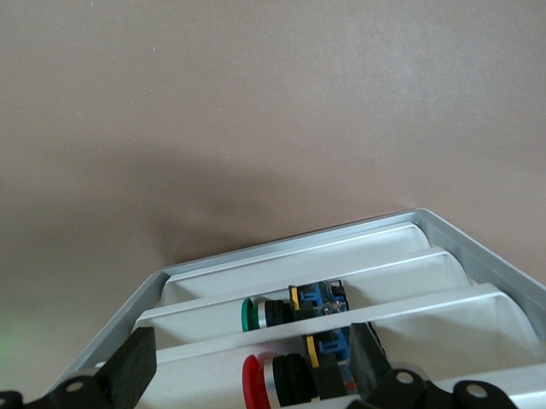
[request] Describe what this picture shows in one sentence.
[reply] A grey and white tray with several sloped compartments sits against a plain beige-brown surface, holding a green-capped and a red-capped push button, with black gripper fingers at the bottom edge.
[request] Depth estimate for the point seen at 341,256, please. Answer in a sentence.
[reply] The camera sees the point seen at 341,256 at a depth of 310 mm.
[request] does point 182,261 sit further than 200 mm away from the lens
Answer yes or no.
[reply] yes
[request] Quick check: how far is the point seen at 341,256 from point 316,21? Answer in a sentence.
[reply] Taking depth into account, the point seen at 341,256 and point 316,21 are 208 mm apart.
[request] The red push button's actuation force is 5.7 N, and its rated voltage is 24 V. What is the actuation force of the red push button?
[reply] 5.7 N
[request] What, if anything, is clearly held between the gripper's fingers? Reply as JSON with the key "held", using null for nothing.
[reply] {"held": null}
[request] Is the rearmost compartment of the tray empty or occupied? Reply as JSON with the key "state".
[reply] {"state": "empty"}
[request] What's the range from the camera to point 478,26? Answer in a sentence.
[reply] Measured from the camera, point 478,26 is 274 mm away.
